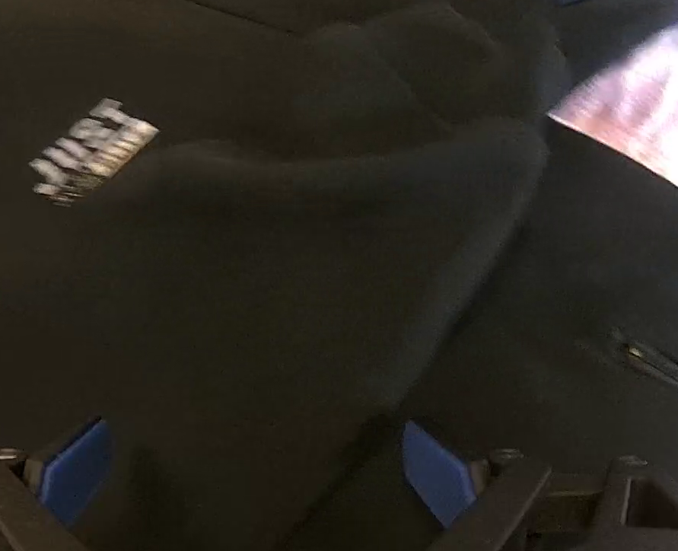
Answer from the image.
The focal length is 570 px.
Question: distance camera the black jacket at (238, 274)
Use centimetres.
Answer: 16.9 centimetres, roughly.

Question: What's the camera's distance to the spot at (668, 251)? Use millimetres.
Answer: Depth: 169 millimetres.

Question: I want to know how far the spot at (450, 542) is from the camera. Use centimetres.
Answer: It's roughly 7.1 centimetres from the lens.

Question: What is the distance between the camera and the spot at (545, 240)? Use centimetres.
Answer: About 17.5 centimetres.

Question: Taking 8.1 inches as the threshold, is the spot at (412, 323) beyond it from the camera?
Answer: Nope

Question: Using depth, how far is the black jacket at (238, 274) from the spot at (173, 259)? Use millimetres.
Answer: It's about 22 millimetres.

